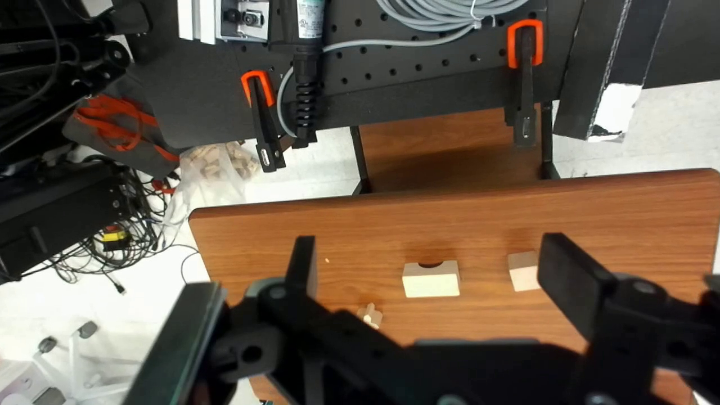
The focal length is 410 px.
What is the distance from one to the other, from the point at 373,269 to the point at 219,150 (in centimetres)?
84.8

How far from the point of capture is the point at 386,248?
0.502m

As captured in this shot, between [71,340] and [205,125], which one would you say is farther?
[71,340]

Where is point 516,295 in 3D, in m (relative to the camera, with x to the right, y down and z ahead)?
(0.183, 0.107, 0.485)

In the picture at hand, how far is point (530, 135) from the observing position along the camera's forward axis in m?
0.367

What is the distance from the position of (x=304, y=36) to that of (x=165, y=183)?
1169 millimetres

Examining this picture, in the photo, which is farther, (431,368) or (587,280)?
(587,280)

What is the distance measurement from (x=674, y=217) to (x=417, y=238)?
0.255m

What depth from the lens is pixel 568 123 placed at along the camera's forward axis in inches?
15.32

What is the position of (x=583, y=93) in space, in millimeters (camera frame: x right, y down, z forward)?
(201, -100, 373)

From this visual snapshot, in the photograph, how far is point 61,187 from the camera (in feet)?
4.066

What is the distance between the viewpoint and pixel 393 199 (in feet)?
1.557

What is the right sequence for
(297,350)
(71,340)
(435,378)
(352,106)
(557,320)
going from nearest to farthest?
1. (435,378)
2. (297,350)
3. (352,106)
4. (557,320)
5. (71,340)

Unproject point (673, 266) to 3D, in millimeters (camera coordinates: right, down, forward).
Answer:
(321, 64, 424)

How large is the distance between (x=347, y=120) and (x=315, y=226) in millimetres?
141

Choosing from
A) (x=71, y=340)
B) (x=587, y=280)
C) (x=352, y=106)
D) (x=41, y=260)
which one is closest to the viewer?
(x=587, y=280)

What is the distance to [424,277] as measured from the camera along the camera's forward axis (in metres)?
0.474

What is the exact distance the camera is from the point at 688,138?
3.134ft

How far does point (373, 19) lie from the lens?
39.0 centimetres

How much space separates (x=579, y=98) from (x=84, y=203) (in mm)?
1431

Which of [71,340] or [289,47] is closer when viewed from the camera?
[289,47]

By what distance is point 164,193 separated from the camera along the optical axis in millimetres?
1426

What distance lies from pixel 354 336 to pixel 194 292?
0.050m
